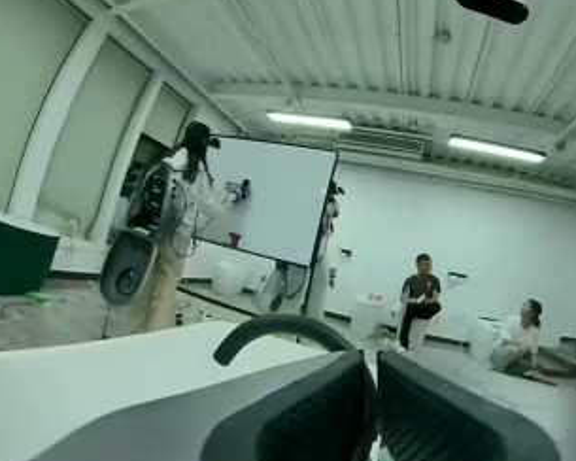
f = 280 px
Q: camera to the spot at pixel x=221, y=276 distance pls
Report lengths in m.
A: 5.581
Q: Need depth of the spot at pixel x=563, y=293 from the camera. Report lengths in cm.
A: 460.4
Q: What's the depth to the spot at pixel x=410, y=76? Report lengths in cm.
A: 425.1
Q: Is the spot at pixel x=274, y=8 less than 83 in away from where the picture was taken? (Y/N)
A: N
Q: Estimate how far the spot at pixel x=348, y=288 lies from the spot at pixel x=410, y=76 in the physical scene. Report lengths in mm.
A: 4539
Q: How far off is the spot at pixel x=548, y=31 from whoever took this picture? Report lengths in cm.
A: 220.4
